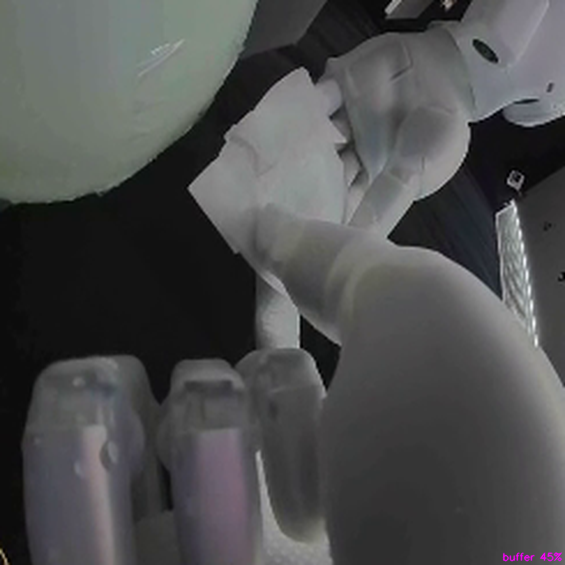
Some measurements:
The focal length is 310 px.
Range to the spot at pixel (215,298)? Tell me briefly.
Depth: 64.5 centimetres.
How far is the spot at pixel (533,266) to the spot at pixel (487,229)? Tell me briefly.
Around 45.5 centimetres, point to point.
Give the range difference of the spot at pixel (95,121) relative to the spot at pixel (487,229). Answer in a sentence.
My estimate is -207.5 centimetres.
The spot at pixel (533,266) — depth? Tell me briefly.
Approximately 184.9 centimetres.
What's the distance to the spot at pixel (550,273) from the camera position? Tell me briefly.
168.1 centimetres.
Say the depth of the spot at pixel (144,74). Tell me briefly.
Somewhere near 8.2 centimetres.
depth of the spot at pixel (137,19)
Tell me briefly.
Estimated at 6.9 centimetres.
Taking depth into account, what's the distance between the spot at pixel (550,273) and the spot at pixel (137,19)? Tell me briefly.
Roughly 251.4 centimetres.
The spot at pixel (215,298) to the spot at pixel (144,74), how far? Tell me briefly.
57.7 centimetres or so.
